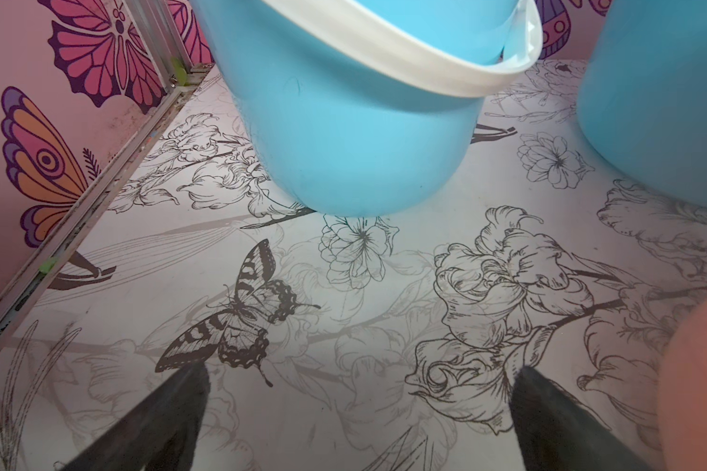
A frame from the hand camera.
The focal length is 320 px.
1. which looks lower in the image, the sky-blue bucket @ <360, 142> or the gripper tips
the gripper tips
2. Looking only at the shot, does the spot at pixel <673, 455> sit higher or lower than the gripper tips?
lower
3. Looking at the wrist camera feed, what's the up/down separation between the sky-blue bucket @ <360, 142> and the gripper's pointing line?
4.1 centimeters up
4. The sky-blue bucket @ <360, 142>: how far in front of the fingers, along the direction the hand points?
9.3 centimeters
